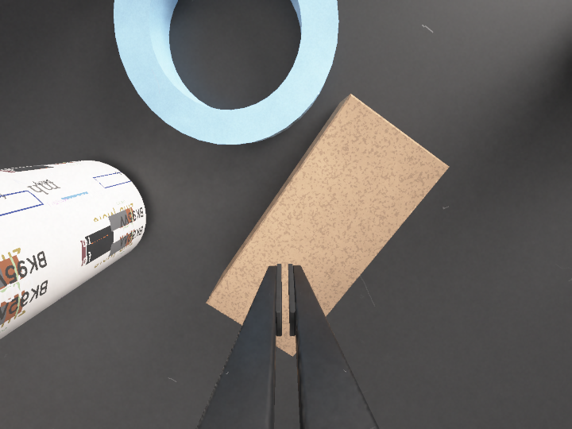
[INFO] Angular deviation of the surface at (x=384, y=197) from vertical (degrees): 90 deg
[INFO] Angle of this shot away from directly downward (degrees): 14 deg
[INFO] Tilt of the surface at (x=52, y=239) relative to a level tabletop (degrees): 90 deg
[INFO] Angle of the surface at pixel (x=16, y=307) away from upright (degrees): 1 deg
